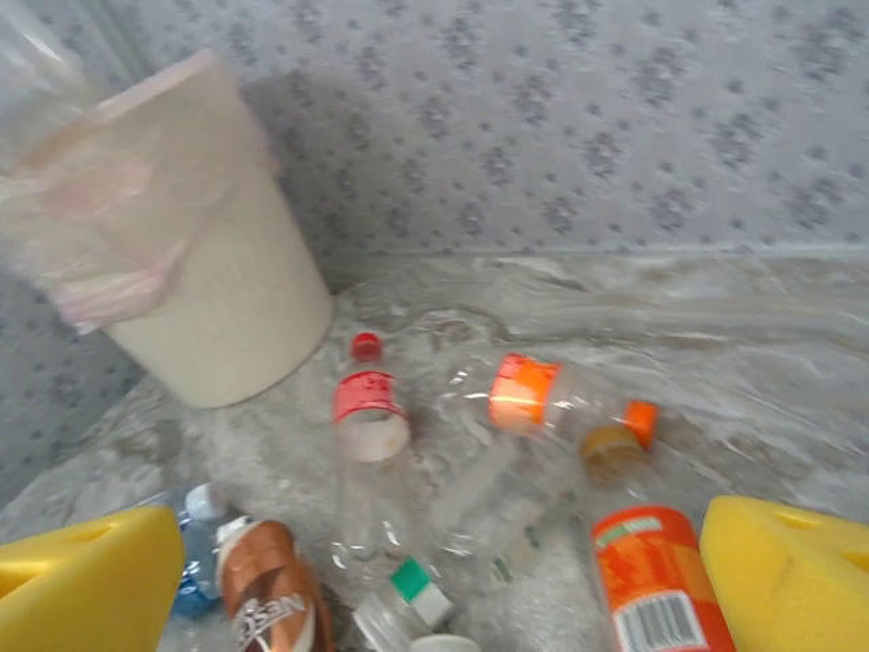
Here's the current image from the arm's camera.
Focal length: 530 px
From where the camera stands, is the bin or the red-labelled bottle at (370,408) closer? Answer in a sentence.
Answer:
That's the red-labelled bottle.
To pick up the red-labelled bottle at (370,408), how wide is it across? Tell me briefly.
Answer:
Close to 0.059 meters.
The orange-banded bottle at (523,390) — depth? Tell me briefly.
Answer:
0.384 meters, roughly.
